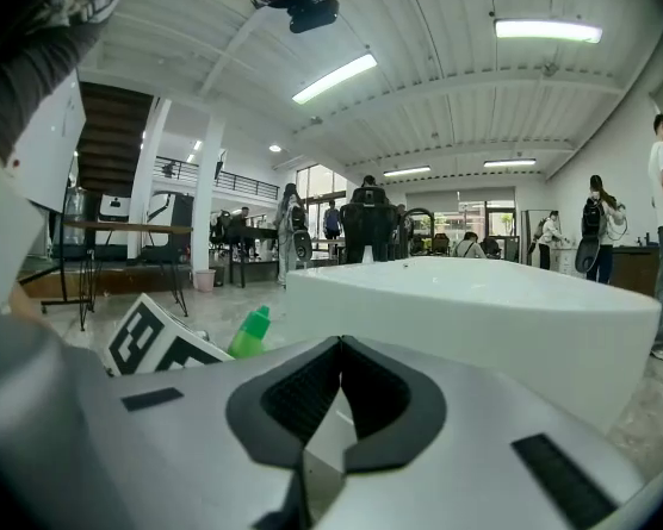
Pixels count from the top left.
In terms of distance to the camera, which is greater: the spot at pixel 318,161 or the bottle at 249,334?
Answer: The spot at pixel 318,161 is further.
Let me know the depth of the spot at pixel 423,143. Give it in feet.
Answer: Looks like 9.9 ft.
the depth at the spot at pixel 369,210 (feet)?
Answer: It's roughly 4.8 ft from the lens.
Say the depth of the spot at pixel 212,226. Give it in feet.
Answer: It's roughly 15.8 ft from the lens.
